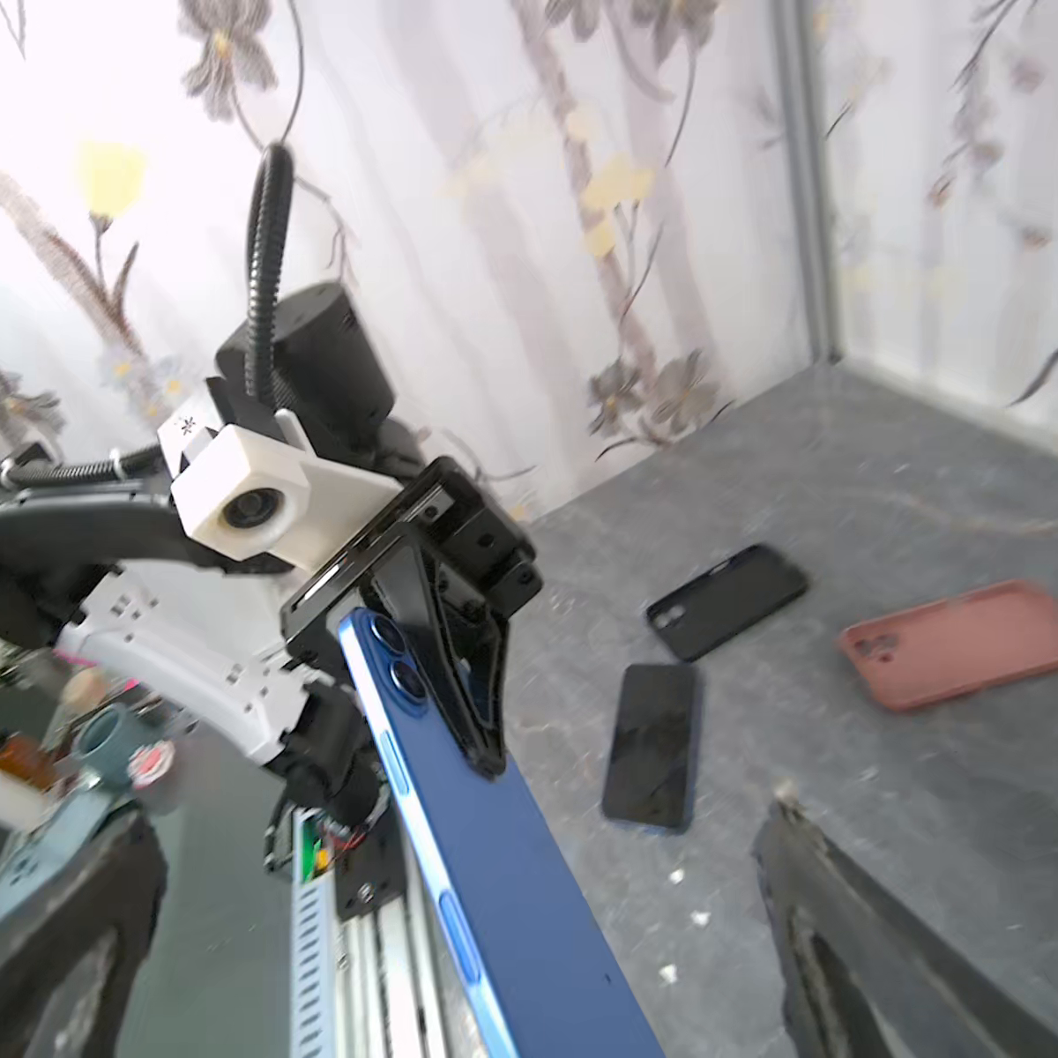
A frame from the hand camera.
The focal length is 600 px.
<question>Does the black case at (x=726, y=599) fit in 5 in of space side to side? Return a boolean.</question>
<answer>True</answer>
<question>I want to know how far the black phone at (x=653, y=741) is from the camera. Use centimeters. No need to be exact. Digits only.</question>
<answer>53</answer>
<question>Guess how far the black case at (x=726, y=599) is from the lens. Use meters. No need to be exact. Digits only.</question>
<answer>0.61</answer>
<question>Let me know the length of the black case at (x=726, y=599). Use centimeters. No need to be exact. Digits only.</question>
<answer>15</answer>
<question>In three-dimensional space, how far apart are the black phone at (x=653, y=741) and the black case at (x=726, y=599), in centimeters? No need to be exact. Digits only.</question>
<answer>16</answer>
